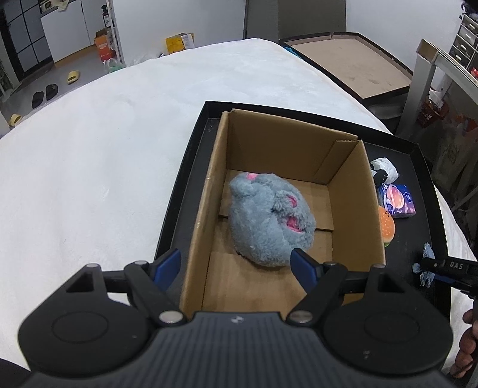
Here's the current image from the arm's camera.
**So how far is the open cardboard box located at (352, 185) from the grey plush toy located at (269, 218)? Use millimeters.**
102 mm

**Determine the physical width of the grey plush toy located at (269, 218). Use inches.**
3.2 in

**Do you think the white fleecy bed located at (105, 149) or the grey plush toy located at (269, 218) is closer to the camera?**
the grey plush toy

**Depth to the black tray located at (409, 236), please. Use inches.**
9.9 in

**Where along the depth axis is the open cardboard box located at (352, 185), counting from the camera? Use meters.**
0.208 m

